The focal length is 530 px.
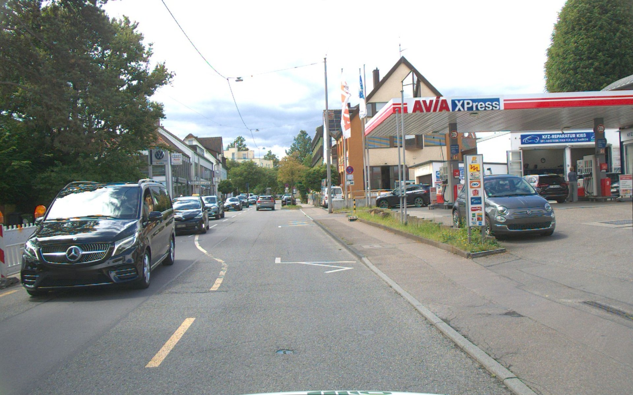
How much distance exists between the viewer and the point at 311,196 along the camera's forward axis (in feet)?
222

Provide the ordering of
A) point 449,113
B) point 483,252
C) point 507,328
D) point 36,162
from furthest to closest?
point 36,162 → point 449,113 → point 483,252 → point 507,328

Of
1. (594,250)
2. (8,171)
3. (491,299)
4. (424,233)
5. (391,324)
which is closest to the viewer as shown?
(391,324)

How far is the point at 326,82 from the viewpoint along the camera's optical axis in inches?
1569

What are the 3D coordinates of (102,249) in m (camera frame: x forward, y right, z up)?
(8.59, -3.54, -0.85)

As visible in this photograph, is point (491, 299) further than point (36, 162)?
No

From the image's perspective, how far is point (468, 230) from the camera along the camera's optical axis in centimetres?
1277

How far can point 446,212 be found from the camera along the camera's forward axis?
23337mm

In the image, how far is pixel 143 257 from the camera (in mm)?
8937

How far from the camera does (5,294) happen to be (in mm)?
9432

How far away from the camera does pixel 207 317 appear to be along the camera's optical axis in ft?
22.9

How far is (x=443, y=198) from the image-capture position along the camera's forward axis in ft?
87.9

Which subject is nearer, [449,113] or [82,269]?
[82,269]

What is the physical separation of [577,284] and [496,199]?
4966mm

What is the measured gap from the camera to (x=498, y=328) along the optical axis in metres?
6.04

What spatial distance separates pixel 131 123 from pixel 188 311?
24559 millimetres

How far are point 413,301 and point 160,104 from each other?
31.2 metres

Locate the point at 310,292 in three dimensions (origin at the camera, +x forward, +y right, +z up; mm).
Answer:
(8724, -184, -1529)

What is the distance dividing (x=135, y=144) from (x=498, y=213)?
23.9 meters

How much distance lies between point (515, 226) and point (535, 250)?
110 centimetres

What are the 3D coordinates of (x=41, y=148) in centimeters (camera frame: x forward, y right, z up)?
(2941, -1548, 243)

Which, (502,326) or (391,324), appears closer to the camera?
(502,326)

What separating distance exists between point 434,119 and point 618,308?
17.9 metres
